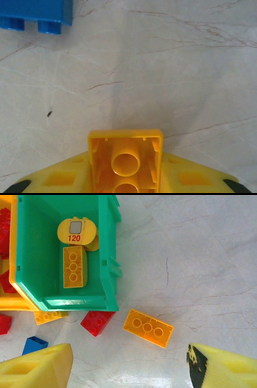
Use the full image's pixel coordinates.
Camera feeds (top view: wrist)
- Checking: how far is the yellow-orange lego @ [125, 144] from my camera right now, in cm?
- 8.0 centimeters
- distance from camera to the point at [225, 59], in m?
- 0.090 meters
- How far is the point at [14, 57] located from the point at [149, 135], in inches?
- 2.9 inches
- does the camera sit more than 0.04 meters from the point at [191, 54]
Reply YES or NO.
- YES
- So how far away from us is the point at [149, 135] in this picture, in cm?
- 7.6 centimeters
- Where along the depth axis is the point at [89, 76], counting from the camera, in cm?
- 8.8 centimeters
